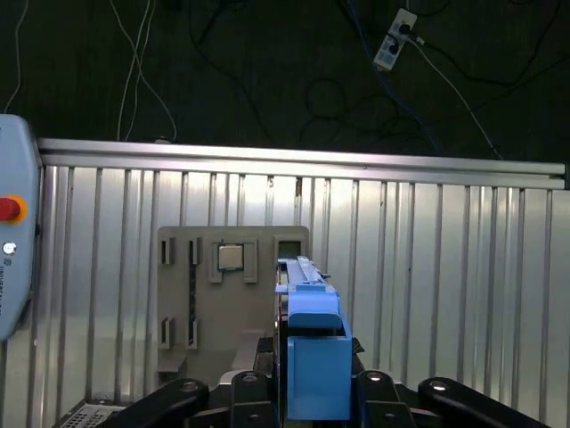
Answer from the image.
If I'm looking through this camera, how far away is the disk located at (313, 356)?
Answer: approximately 11.3cm
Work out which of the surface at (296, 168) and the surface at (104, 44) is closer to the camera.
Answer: the surface at (296, 168)
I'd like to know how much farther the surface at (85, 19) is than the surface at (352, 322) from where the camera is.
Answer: approximately 84.8cm
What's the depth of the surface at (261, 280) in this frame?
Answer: approximately 48.5cm
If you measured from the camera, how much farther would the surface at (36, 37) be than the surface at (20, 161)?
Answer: approximately 88.7cm
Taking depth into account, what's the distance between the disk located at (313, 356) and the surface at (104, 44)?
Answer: approximately 157.6cm
